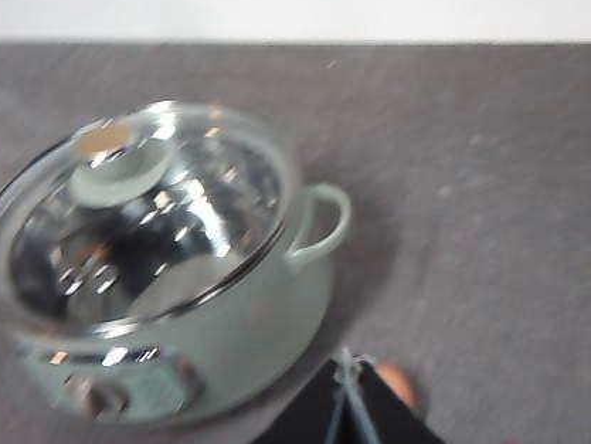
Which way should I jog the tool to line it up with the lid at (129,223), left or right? Left
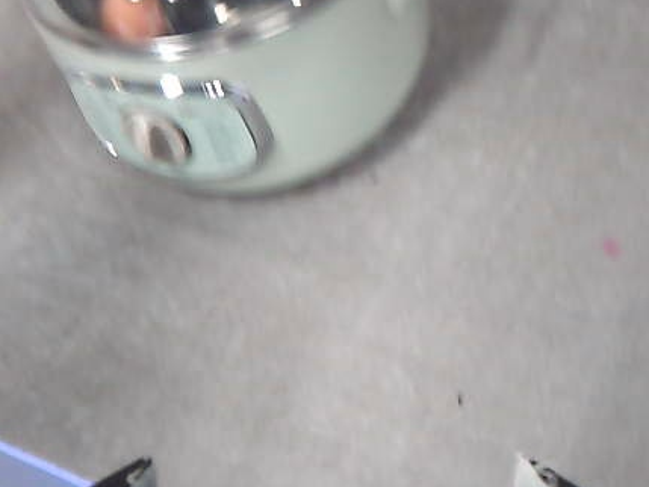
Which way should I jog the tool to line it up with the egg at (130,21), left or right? Left
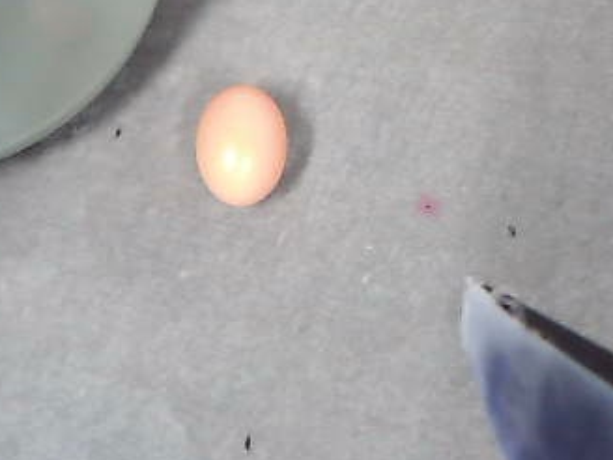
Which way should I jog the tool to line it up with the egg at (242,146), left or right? Right
